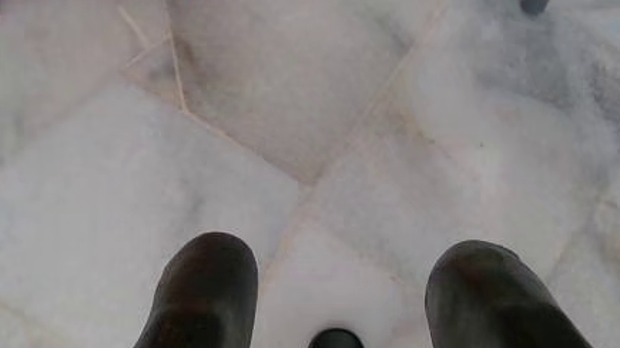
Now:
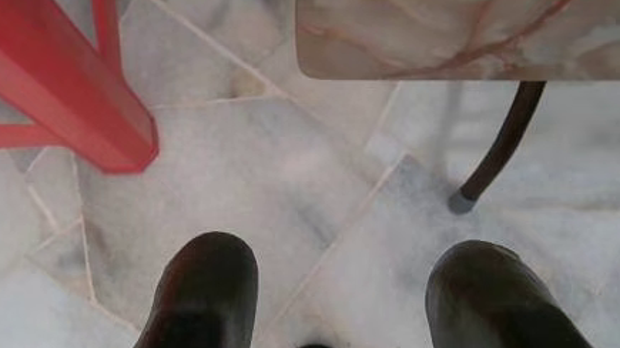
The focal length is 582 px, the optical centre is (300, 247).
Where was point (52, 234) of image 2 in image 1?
[142, 50]
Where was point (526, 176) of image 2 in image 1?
out of view
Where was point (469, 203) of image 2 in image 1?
out of view
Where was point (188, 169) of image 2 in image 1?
out of view
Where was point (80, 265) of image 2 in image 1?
[171, 77]
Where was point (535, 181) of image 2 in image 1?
out of view
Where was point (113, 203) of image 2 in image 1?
[199, 19]
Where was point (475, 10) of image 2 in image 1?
out of view
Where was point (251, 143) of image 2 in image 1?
out of view
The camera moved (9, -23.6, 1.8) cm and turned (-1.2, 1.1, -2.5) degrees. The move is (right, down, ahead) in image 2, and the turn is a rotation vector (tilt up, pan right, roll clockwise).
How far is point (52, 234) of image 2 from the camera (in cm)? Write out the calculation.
In image 1: (142, 50)
Lens distortion: small
Without the rotation = (142, 50) rotated by (1.2, -1.1, 2.5) degrees = (138, 28)
Parallax in y = 28 - 234 = -206 px
Pixels from centre = 28 - 247 = -219 px
Depth = (focal length * move down - pixels from centre * move ahead) / parallax = (582 * (-23.6) - (-219) * 1.8) / (-206) = (-13735.2 - (-394.2)) / (-206) = -13341 / (-206) = 64.8 cm
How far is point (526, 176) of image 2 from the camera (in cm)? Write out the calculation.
In image 1: out of view, so can't triangulate
Estimated depth ≈ 66.3 cm
